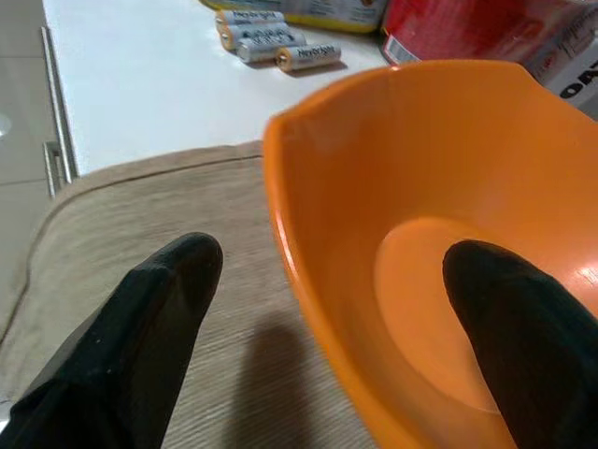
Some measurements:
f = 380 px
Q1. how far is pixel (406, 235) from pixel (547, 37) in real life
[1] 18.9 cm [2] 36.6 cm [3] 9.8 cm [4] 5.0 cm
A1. 1

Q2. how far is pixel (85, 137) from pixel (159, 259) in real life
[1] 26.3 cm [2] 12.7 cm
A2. 2

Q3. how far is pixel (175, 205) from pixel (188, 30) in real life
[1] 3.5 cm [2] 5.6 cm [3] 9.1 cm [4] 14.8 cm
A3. 4

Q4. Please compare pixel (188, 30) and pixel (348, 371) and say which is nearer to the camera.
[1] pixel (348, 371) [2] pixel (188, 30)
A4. 1

